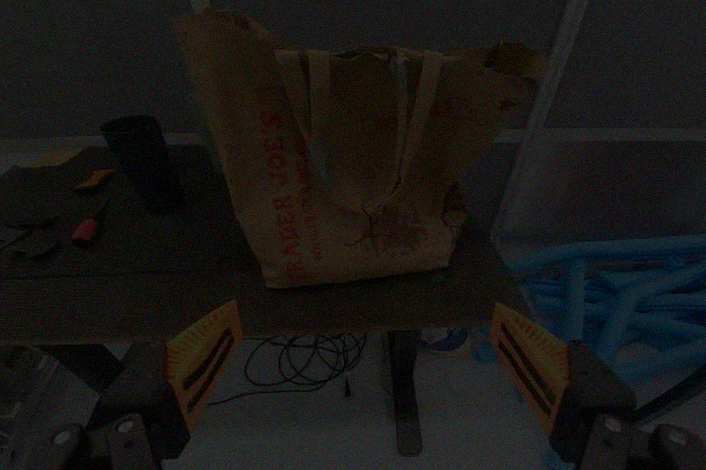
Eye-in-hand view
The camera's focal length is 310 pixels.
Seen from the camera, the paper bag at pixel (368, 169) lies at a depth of 41.4cm.
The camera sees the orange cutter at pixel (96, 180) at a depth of 68.0cm.
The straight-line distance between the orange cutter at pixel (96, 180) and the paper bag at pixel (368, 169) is 65.7cm.
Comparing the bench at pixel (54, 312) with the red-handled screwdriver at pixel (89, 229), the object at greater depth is the red-handled screwdriver.
